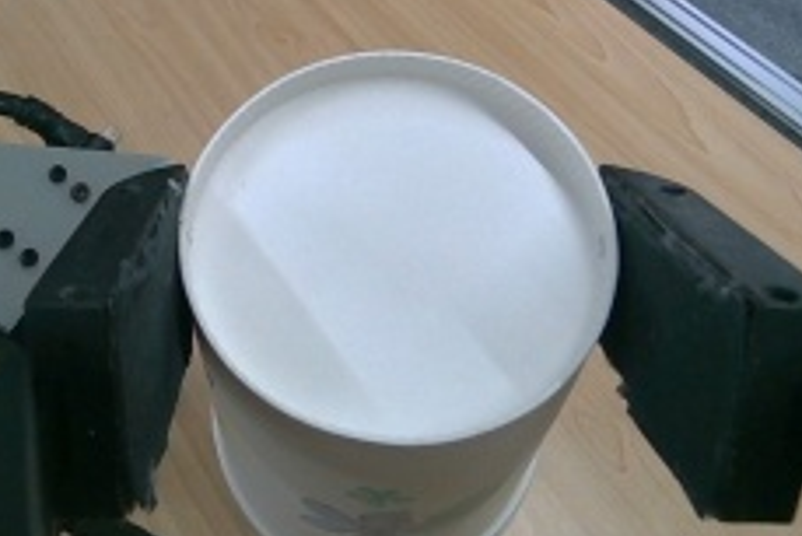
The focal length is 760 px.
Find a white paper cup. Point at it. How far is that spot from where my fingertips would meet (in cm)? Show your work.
Where the fingertips would meet: pixel (384, 222), depth ~ 11.2 cm
White paper cup: pixel (401, 253), depth ~ 9.0 cm
Forward = object depth - fingertip depth = 9.0 - 11.2 = -2.2 cm
Right of the fingertips ~ 0.0 cm
Down from the fingertips ~ 0.2 cm
Distance = sqrt(forward**2 + right**2 + down**2) = sqrt((-2.2)**2 + 0.0**2 + 0.2**2) = 2.2 cm
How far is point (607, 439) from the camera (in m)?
0.34
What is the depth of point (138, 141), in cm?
44.7
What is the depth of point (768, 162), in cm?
42.8
